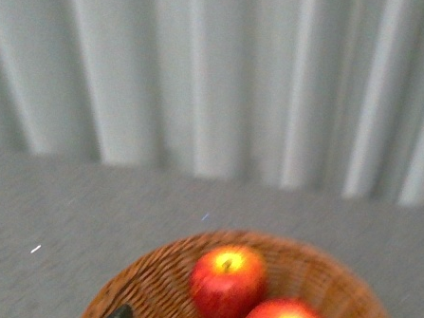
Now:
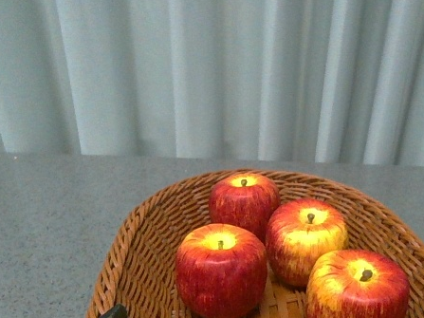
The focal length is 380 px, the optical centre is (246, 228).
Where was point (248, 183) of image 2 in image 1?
[232, 267]
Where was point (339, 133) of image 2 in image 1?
[374, 167]
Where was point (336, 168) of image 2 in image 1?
[364, 207]
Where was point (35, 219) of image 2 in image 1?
[36, 248]
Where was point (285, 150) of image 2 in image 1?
[312, 177]
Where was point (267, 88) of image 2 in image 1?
[297, 113]
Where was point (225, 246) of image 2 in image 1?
out of view
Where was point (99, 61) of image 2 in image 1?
[121, 70]
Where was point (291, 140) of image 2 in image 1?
[321, 166]
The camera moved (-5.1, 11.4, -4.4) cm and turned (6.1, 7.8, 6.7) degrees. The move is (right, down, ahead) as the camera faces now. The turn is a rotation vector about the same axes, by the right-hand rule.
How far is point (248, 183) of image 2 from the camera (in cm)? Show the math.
Match in image 1: (232, 267)
Lens distortion: small
With the camera's turn undone = (232, 267) rotated by (-6.1, -7.8, -6.7) degrees = (186, 314)
Parallax in y = 314 - 183 = 131 px
Pixels from centre = 314 - 228 = 86 px
Depth = (focal length · move down - pixels from centre · move ahead) / parallax = (380 · 11.4 - 86 · (-4.4)) / 131 = (4332 - (-378.4)) / 131 = 4710.4 / 131 = 36.0 cm
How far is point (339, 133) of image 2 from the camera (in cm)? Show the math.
Match in image 1: (374, 167)
Lens distortion: small
With the camera's turn undone = (374, 167) rotated by (-6.1, -7.8, -6.7) degrees = (312, 198)
Parallax in y = 198 - 133 = 65 px
Pixels from centre = 198 - 228 = -30 px
Depth = (focal length · move down - pixels from centre · move ahead) / parallax = (380 · 11.4 - (-30) · (-4.4)) / 65 = (4332 - 132) / 65 = 4200 / 65 = 64.6 cm
